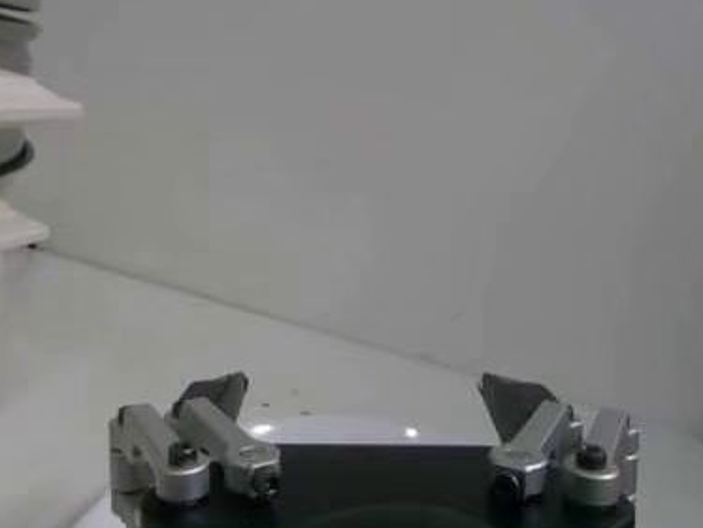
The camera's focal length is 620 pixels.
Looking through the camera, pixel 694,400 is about 524 mm away.
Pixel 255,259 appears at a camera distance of 569 mm.
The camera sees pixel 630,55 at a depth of 465 mm.
